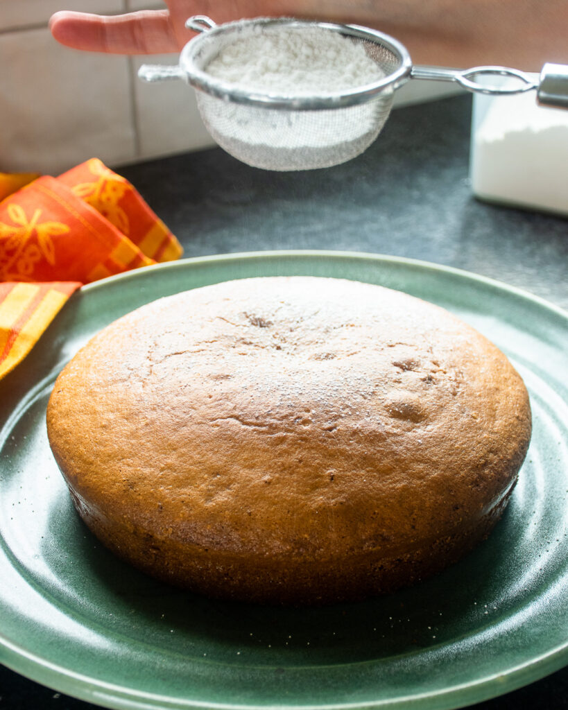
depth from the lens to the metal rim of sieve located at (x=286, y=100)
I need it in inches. 20.9 inches
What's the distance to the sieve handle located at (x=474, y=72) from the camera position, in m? 0.544 meters
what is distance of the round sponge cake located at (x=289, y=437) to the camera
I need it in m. 0.527 meters
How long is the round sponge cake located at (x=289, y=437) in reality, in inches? 8.7 inches
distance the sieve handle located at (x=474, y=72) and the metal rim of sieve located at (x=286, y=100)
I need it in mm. 92 millimeters
